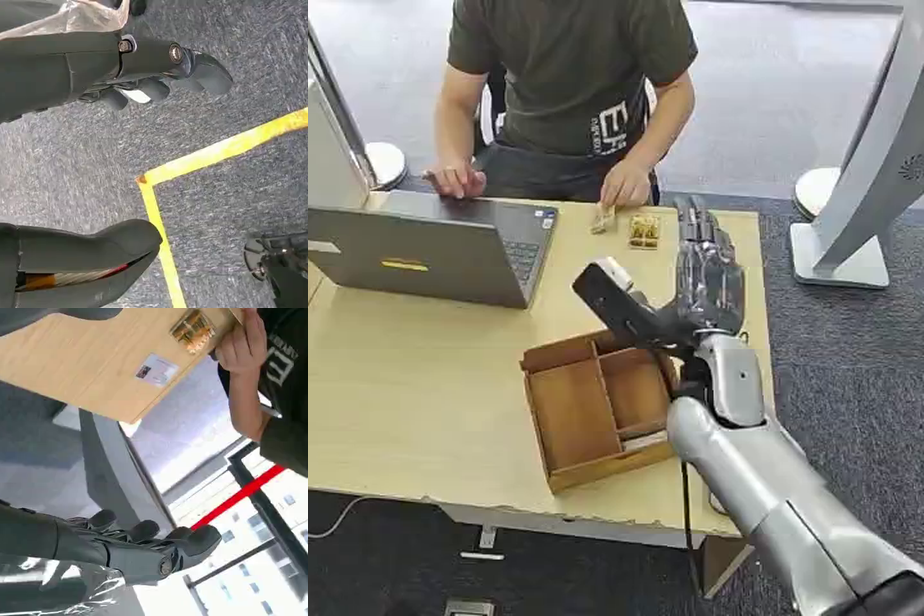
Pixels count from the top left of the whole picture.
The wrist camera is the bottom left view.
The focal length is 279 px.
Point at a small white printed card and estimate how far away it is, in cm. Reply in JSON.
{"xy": [156, 370], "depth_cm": 50.9}
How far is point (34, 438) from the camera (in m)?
1.711
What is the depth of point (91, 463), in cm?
144.0
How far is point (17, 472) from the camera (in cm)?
191.9
